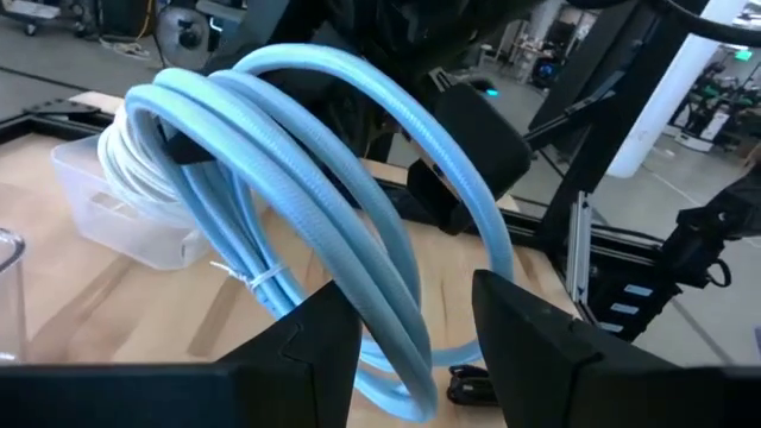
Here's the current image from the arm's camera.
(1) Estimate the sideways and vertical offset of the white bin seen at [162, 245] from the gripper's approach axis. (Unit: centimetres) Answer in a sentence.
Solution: It's 21.3 cm left and 8.8 cm down in the gripper's frame.
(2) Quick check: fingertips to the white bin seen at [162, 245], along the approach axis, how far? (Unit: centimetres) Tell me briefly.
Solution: Roughly 22.2 cm ahead of the tips.
